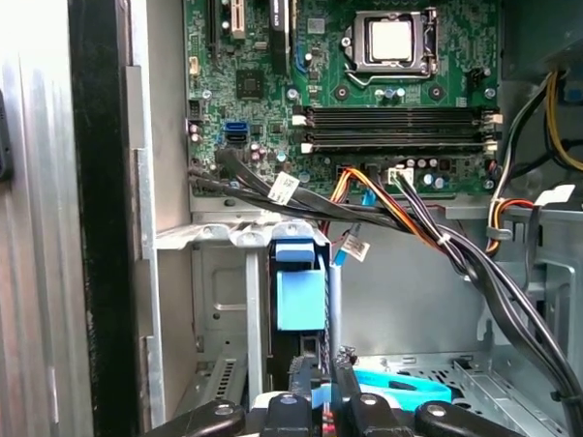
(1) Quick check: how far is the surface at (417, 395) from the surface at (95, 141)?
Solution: ~7.1 in
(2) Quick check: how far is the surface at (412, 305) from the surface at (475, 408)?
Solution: ~3.7 in
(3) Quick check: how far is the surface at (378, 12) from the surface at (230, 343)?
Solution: ~11.5 in
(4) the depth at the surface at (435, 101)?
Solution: ~11.8 in
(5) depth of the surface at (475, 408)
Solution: ~10.4 in
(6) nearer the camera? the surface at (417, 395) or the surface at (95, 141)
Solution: the surface at (95, 141)
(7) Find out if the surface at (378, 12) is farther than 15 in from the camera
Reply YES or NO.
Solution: NO
